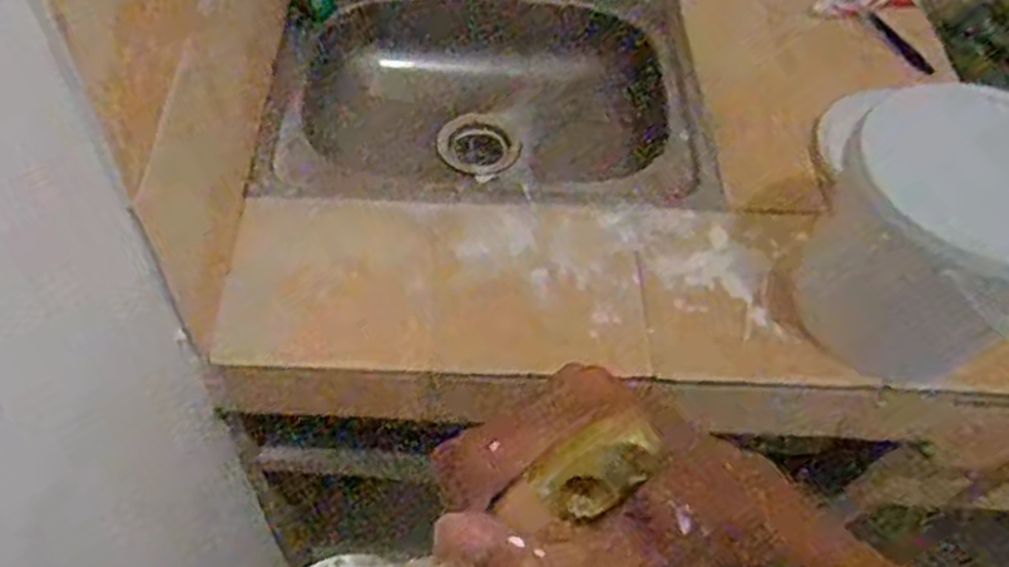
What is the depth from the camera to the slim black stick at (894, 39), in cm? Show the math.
Edge pixels: (865, 13), (932, 75)
Real size across the view ~ 10.8 cm
Size in pixels = sqrt((932 - 865)**2 + (75 - 13)**2) = 91 px
Focal length ~ 830 px
Depth = focal length * real size / size in pixels = 830 * 10.8 / 91 = 98.5 cm
